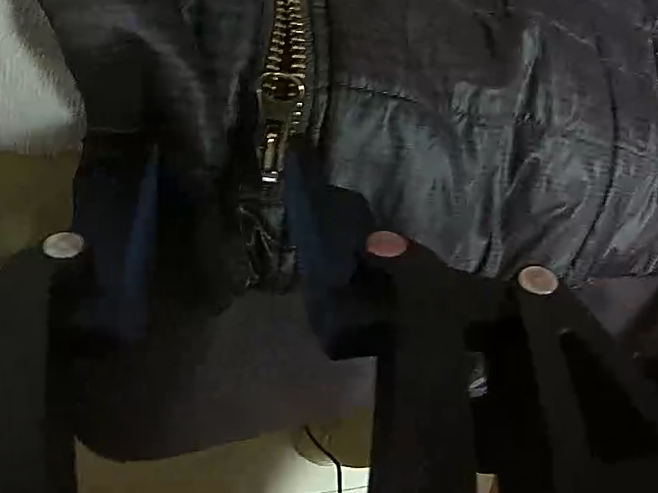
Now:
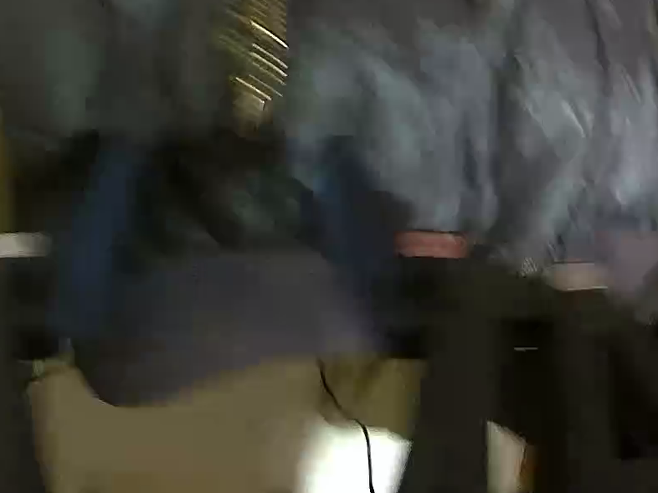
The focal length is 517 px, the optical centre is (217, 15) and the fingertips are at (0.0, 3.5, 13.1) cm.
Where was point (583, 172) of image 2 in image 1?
[586, 222]
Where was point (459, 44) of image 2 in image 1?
[481, 96]
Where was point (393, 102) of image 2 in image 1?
[418, 151]
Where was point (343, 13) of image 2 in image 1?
[374, 59]
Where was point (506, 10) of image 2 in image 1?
[525, 62]
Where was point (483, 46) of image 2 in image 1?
[503, 98]
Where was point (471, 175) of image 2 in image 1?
[485, 226]
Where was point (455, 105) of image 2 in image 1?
[475, 157]
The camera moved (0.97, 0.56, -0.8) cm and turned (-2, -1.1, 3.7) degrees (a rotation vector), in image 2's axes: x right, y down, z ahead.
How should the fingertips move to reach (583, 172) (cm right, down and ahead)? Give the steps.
Same point in image 1: (586, 222)
Lens distortion: too large to triangulate
Depth by eye ≈ 17.6 cm
Right of the camera ≈ 15.9 cm
Down from the camera ≈ 6.9 cm
Offset = (right, down, depth) - fingertips = (15.9, 6.9, 17.6) - (0.0, 3.5, 13.1) = (15.9, 3.4, 4.5) cm
Is that point where the fingertips would close? no
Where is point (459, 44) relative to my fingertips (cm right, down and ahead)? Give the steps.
Same point in image 1: (481, 96)
Lens distortion: too large to triangulate
Depth by eye ≈ 15.8 cm
Right of the camera ≈ 8.0 cm
Down from the camera ≈ 1.0 cm
Offset = (right, down, depth) - fingertips = (8.0, 1.0, 15.8) - (0.0, 3.5, 13.1) = (8.0, -2.5, 2.7) cm
Is that point where the fingertips would close? no
